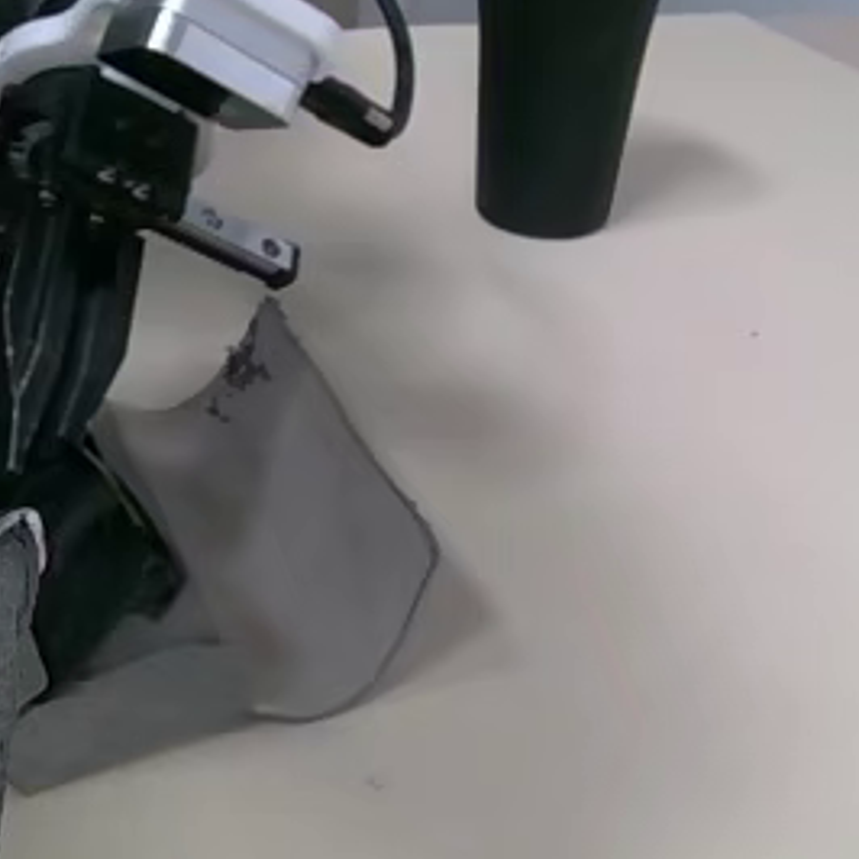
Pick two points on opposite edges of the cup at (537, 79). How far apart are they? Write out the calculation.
Physical size ≈ 6.2 cm
Edge pixels: (479, 79), (637, 79)
Size in the image = 637 - 479 = 158 px
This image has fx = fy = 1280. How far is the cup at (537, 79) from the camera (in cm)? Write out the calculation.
Distance from the camera = focal length · physical size / size in the image = 1280 · 6.2 / 158 = 50.2 cm
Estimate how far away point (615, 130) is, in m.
0.520
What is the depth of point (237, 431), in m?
0.397
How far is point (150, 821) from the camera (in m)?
0.274
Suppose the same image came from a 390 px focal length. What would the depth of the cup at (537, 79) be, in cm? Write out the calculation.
Distance from the camera = focal length · physical size / size in the image = 390 · 6.2 / 158 = 15.3 cm
